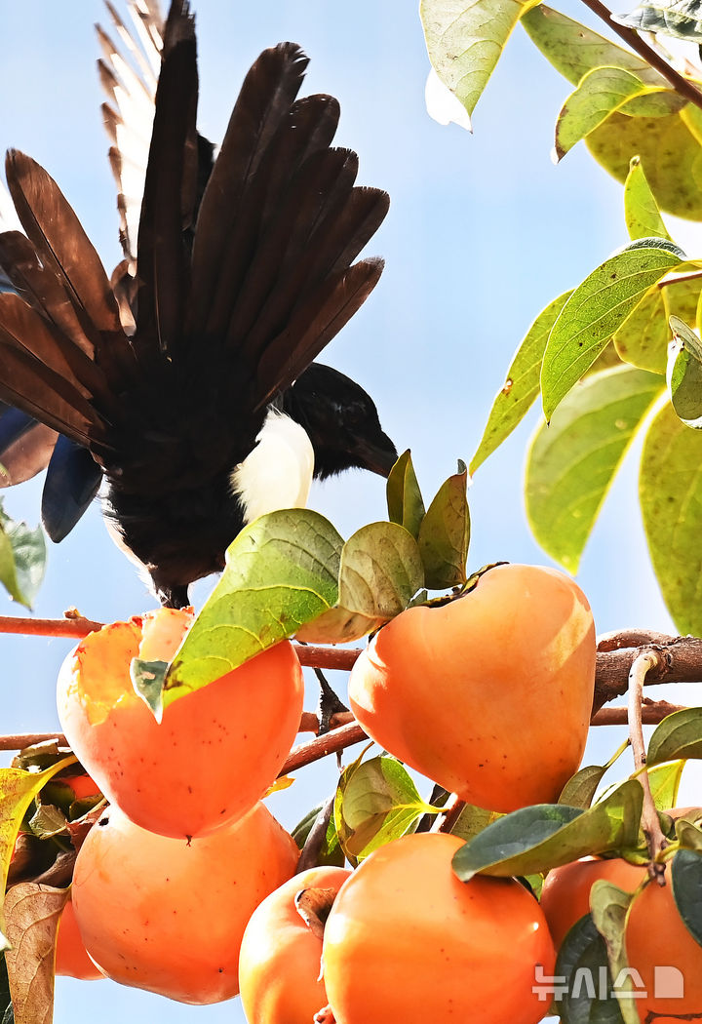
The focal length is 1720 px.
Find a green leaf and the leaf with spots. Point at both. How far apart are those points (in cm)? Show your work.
Green leaf: pixel (582, 456), depth: about 64.5 cm
Leaf with spots: pixel (519, 384), depth: about 53.0 cm
Offset across the image: about 4.0 cm
Depth offset = 64.5 - 53.0 = 11.5 cm
Total distance = sqrt(offset across the image^2 + depth offset^2) = sqrt(4.0^2 + 11.5^2) = 12.2 cm
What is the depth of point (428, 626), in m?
0.41
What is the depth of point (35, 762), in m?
0.47
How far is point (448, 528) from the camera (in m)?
0.43
